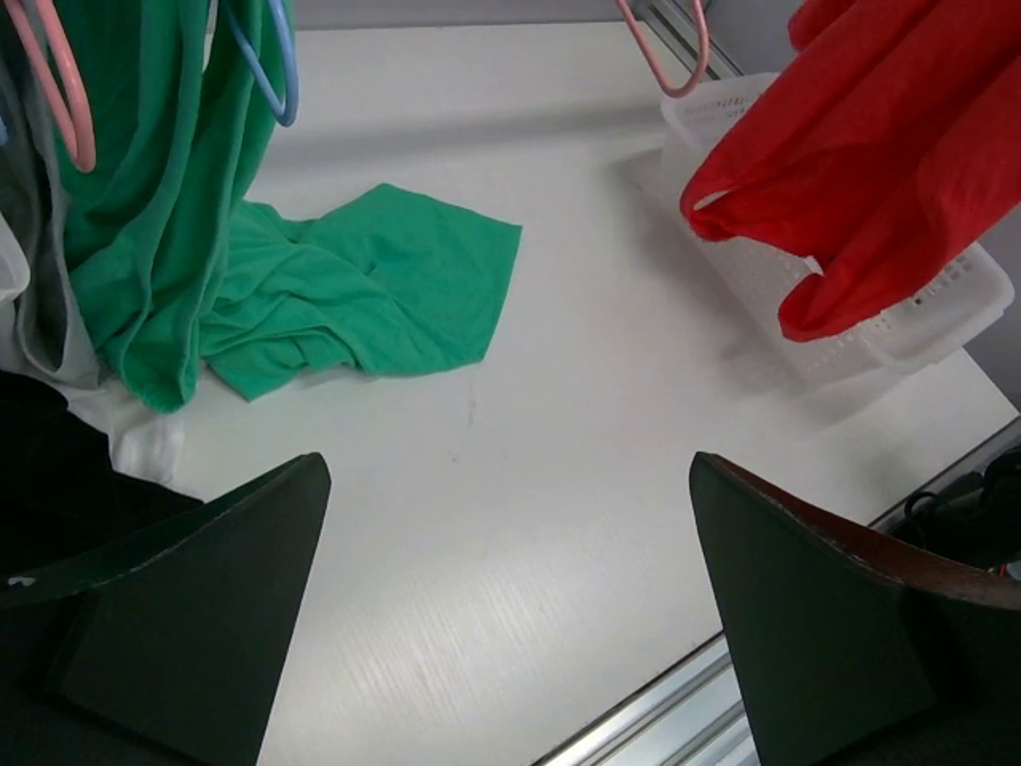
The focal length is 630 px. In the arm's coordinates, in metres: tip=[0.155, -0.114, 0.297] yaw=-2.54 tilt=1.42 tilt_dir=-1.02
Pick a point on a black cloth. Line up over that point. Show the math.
Black cloth: pixel (69, 503)
Where the gripper would land: (387, 646)
Offset right in the picture ≈ -0.185 m
Offset up in the picture ≈ 0.060 m
Picture right, in the arm's axes = (cos(yaw), sin(yaw)) = (cos(-2.54), sin(-2.54)) = (-0.824, -0.566)
Picture up, in the arm's axes = (-sin(yaw), cos(yaw)) = (0.566, -0.824)
Move = offset right * picture right + offset up * picture up = -0.185 * (-0.824, -0.566) + 0.060 * (0.566, -0.824) = (0.186, 0.055) m
Target = tip + move = (0.155, -0.114) + (0.186, 0.055) = (0.341, -0.059) m
Length of the move = sqrt(0.186^2 + 0.055^2) = 0.194 m
Lined up before moving (within 0.02 m)? 0.194 >= 0.02, so no
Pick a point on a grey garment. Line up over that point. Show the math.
Grey garment: pixel (51, 347)
Where the gripper would land: (387, 646)
Offset right in the picture ≈ -0.192 m
Offset up in the picture ≈ 0.118 m
Picture right, in the arm's axes = (cos(yaw), sin(yaw)) = (cos(-2.54), sin(-2.54)) = (-0.824, -0.566)
Picture up, in the arm's axes = (-sin(yaw), cos(yaw)) = (0.566, -0.824)
Move = offset right * picture right + offset up * picture up = -0.192 * (-0.824, -0.566) + 0.118 * (0.566, -0.824) = (0.225, 0.011) m
Target = tip + move = (0.155, -0.114) + (0.225, 0.011) = (0.380, -0.103) m
Length of the move = sqrt(0.225^2 + 0.011^2) = 0.225 m
Lined up before moving (within 0.02 m)? 0.225 >= 0.02, so no
